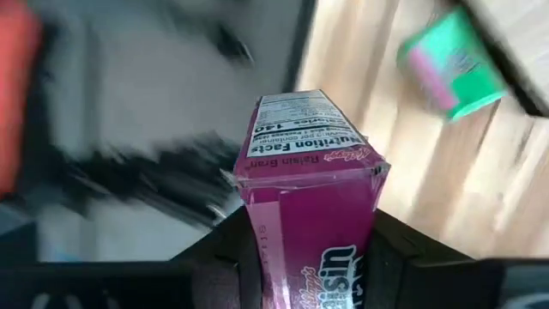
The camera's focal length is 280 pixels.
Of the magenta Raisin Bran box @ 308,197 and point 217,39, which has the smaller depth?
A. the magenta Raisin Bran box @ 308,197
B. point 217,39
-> A
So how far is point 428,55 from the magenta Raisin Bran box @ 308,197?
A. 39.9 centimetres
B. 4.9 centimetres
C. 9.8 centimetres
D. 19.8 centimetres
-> D
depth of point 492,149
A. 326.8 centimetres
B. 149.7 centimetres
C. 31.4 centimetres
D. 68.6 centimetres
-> C
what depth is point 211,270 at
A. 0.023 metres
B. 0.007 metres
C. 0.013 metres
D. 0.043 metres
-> D
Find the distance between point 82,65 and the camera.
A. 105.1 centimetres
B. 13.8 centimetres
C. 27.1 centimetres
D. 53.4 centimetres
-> D
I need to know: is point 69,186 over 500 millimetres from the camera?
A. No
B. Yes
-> B
